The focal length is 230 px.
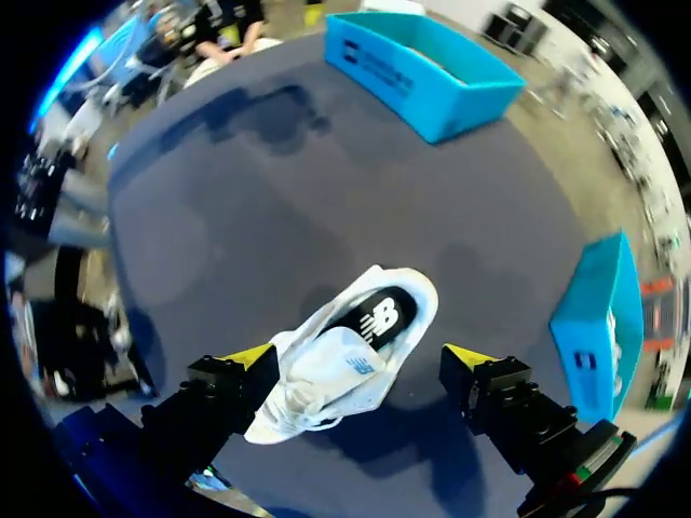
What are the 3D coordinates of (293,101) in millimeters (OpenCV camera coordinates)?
(-132, -321, 348)

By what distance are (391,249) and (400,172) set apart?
0.131 m

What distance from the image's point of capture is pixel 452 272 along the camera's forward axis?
31.4cm

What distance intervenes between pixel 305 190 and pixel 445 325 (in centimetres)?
27.9

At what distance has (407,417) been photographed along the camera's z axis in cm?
26.6

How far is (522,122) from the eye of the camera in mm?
433

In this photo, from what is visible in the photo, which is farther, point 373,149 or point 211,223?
point 373,149

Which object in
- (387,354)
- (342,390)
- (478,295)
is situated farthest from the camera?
(478,295)

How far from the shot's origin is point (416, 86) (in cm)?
28.0

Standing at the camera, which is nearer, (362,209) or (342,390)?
(342,390)

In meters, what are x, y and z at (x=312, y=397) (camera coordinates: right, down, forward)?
(-0.042, 0.115, 0.171)

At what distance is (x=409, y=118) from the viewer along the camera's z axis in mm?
347

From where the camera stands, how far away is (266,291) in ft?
0.915

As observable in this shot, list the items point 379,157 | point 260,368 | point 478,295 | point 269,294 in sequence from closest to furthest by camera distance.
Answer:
point 260,368 < point 269,294 < point 478,295 < point 379,157

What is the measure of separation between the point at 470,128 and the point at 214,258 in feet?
1.753

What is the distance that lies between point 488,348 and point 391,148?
14.21 inches

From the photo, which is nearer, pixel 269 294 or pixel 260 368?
pixel 260 368

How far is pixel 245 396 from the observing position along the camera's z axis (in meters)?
0.069

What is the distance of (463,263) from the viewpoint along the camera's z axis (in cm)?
31.8

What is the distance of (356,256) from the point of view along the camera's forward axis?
0.302m

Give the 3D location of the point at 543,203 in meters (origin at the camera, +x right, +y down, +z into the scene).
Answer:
(0.410, -0.139, 0.373)

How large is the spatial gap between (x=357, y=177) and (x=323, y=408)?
30.4 cm

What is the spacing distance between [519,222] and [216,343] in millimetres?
545
